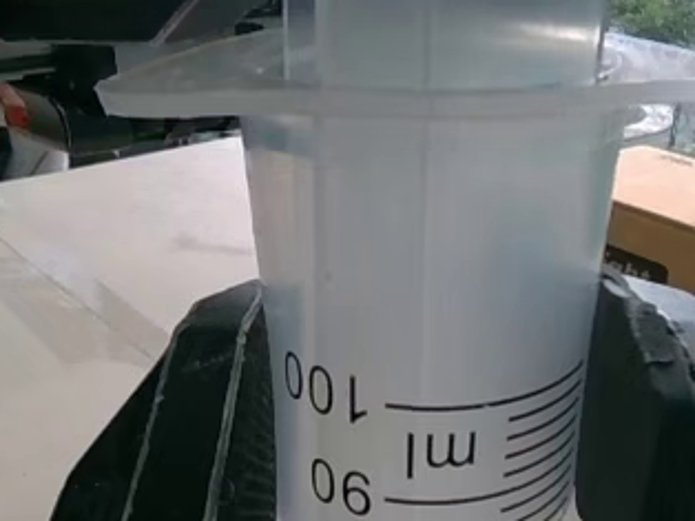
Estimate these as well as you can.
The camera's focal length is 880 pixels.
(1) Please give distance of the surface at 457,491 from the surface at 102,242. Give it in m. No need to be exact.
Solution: about 0.49 m
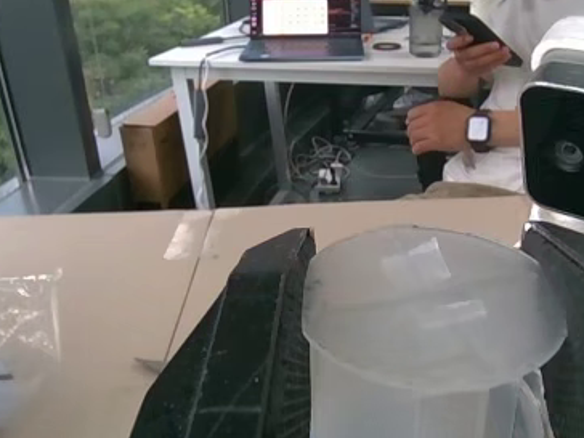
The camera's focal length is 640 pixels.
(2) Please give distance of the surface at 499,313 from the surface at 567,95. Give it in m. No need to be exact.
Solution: about 0.06 m
